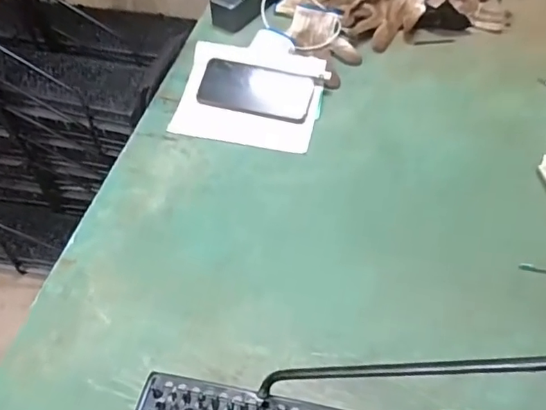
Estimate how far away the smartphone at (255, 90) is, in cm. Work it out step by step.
Edge pixels: (201, 79), (310, 101)
True span across the view ≈ 16.3 cm
Apparent span = √((310 − 201)² + (101 − 79)²) = 111 px
Focal length ≈ 520 px
Depth = focal length × true span ÷ apparent span = 520 × 16.3 ÷ 111 = 76.4 cm
